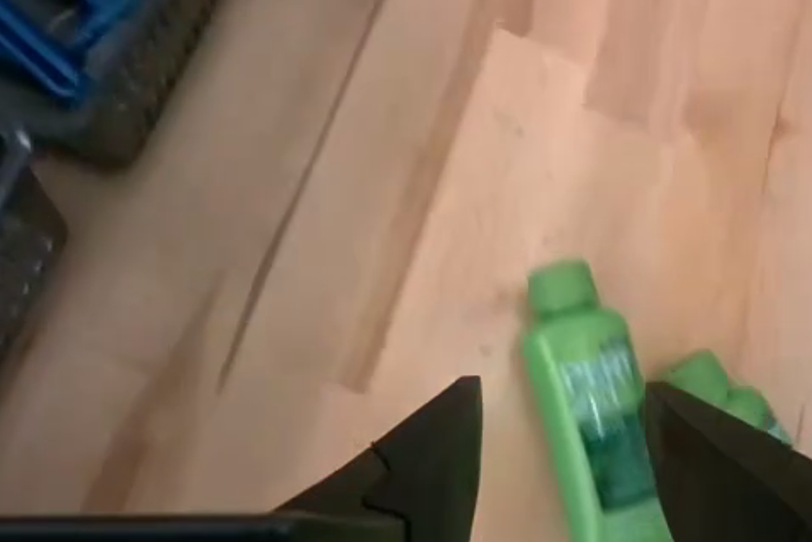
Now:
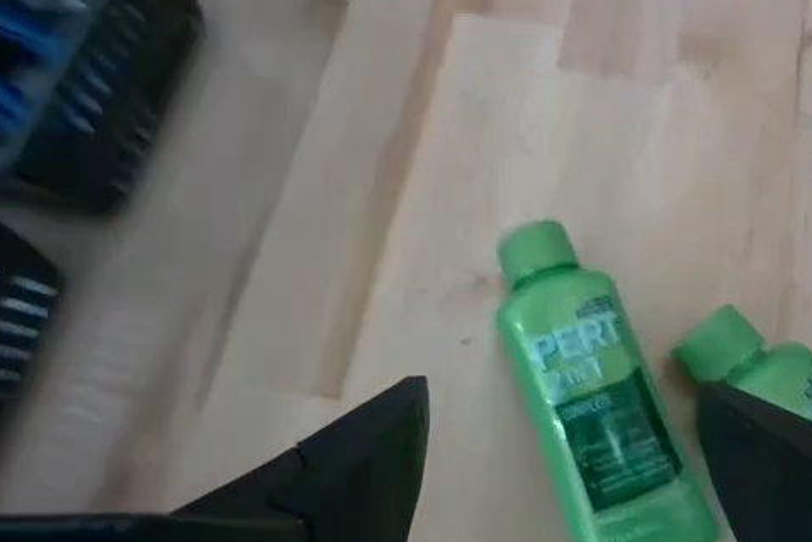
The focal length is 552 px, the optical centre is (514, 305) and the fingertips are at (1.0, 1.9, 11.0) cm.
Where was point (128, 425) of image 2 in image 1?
[140, 397]
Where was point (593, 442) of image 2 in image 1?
[608, 458]
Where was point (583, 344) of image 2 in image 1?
[605, 375]
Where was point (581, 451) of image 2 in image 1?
[598, 464]
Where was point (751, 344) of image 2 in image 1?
[724, 385]
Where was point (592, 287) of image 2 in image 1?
[611, 326]
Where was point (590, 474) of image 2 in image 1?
[603, 484]
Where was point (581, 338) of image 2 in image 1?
[604, 371]
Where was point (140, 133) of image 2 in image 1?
[164, 95]
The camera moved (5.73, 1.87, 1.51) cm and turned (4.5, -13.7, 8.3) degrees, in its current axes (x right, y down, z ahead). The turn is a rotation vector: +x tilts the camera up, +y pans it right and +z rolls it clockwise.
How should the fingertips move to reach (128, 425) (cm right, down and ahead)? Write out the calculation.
Match in image 1: (140, 397)
Lens distortion: small
With the camera's turn undone = (140, 397) rotated by (-4.5, 13.7, -8.3) degrees = (321, 468)
Disparity in x = 321 − 128 = 193 px
Pixels from centre = 321 − 514 = -193 px
Depth = (focal length × move right − pixels from centre × move ahead) / disparity = (552 × 5.73 − (-193) × 1.51) / 193 = (3162.96 − (-291.43)) / 193 = 3454.39 / 193 = 17.9 cm
Right of the camera ≈ -12.7 cm
Down from the camera ≈ 3.9 cm
From the fingertips = (right, down, depth) − fingertips = (-12.7, 3.9, 17.9) − (1.0, 1.9, 11.0) = (-13.7, 2.0, 6.9) cm
Between the fingers? no
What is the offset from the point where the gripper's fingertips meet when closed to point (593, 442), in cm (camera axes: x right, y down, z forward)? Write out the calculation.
Match in image 1: (608, 458)
Lens distortion: small
With the camera's turn undone = (608, 458) rotated by (-4.5, 13.7, -8.3) degrees = (784, 493)
Disparity in x = 784 − 593 = 191 px
Pixels from centre = 784 − 514 = 270 px
Depth = (focal length × move right − pixels from centre × move ahead) / disparity = (552 × 5.73 − 270 × 1.51) / 191 = (3162.96 − 407.7) / 191 = 2755.26 / 191 = 14.4 cm
Right of the camera = (x − centre x) × depth / focal length = (593 − 514) × 14.4 / 552 = 2.1 cm
Down from the camera = (y − centre y) × depth / focal length = (442 − 305) × 14.4 / 552 = 3.6 cm
From the fingertips = (right, down, depth) − fingertips = (2.1, 3.6, 14.4) − (1.0, 1.9, 11.0) = (1.1, 1.7, 3.4) cm
Between the fingers? no
